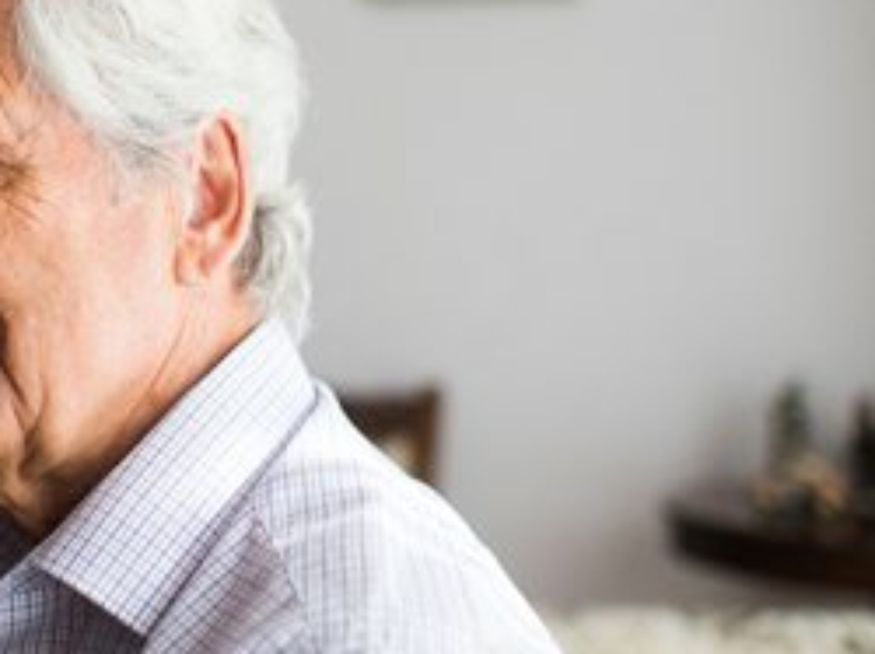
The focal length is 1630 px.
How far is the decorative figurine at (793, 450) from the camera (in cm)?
293.7
